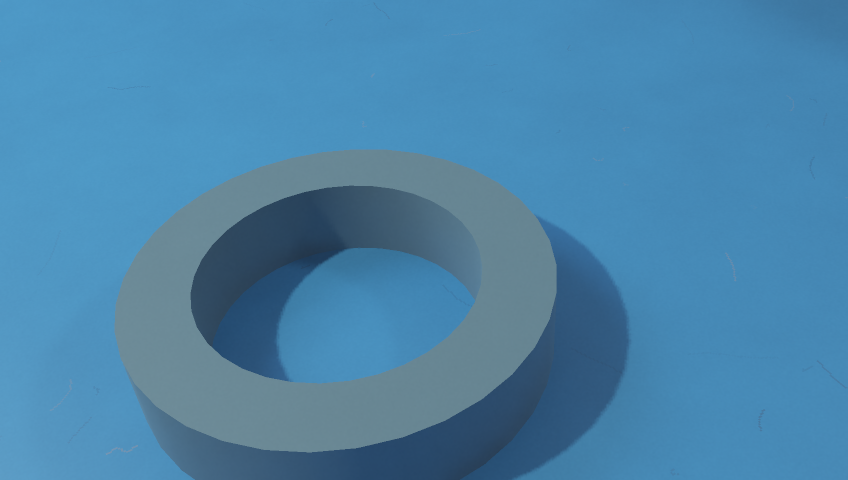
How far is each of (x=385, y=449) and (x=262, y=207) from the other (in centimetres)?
9.3

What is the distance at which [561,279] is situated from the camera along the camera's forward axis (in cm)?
25.8

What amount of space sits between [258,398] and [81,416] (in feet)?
0.200

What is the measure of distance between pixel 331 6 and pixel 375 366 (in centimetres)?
22.7

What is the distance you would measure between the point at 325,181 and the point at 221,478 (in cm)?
9.5

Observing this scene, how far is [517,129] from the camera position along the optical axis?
0.320m

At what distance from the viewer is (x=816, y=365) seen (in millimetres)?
227

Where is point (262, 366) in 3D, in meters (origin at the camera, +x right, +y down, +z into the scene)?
(-0.044, 0.034, 0.238)

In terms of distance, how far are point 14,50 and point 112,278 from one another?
0.181 m

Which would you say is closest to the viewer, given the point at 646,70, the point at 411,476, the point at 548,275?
the point at 411,476

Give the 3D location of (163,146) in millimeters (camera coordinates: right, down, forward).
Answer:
(-97, -35, 326)

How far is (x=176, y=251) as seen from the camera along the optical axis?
0.241m

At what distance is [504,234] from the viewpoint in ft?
0.779

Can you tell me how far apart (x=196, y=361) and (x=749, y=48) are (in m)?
0.259

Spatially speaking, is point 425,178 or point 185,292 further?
point 425,178

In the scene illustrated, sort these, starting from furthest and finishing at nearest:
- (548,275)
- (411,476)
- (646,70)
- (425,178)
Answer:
(646,70) → (425,178) → (548,275) → (411,476)

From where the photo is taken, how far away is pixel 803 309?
24.2 centimetres

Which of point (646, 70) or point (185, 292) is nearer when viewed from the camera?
point (185, 292)

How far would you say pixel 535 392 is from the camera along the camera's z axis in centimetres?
21.7

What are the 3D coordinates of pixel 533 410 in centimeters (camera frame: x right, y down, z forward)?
(2.7, 4.3, 22.0)

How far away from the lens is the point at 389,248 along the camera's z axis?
27.2 centimetres

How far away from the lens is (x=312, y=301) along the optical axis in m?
0.257
